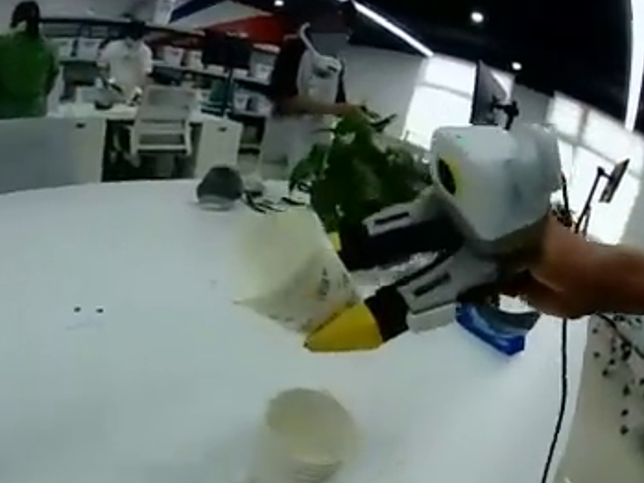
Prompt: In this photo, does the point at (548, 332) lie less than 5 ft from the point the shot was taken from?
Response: yes

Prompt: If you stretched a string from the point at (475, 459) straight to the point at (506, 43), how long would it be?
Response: about 18.4 ft

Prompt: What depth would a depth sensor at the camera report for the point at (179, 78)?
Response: about 15.7 ft

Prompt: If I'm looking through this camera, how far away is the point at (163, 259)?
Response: about 2.2 ft

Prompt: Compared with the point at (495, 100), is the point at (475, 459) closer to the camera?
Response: yes

